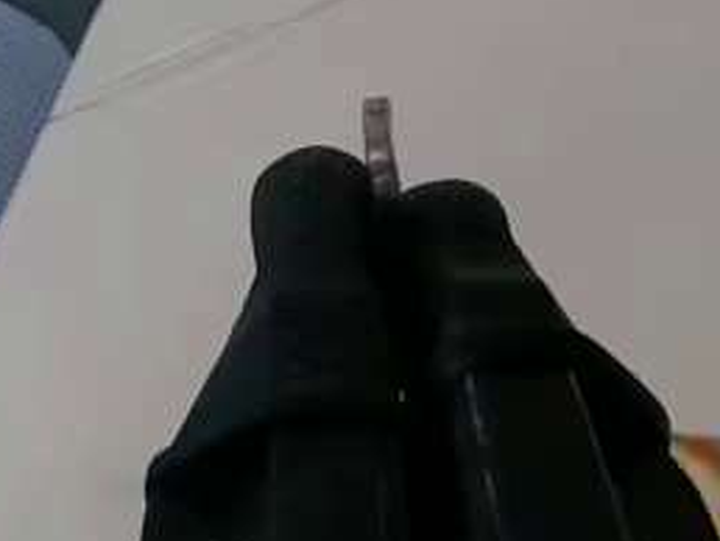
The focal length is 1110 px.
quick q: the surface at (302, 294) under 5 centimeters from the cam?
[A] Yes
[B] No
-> B
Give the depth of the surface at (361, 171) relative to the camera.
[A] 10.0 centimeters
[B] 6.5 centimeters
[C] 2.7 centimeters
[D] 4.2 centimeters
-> A
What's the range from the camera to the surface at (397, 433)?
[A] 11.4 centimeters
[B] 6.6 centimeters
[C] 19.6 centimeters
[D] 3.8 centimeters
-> B
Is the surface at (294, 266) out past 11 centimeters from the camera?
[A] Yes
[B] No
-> B
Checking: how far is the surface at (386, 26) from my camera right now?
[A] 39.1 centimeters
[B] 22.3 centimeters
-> A
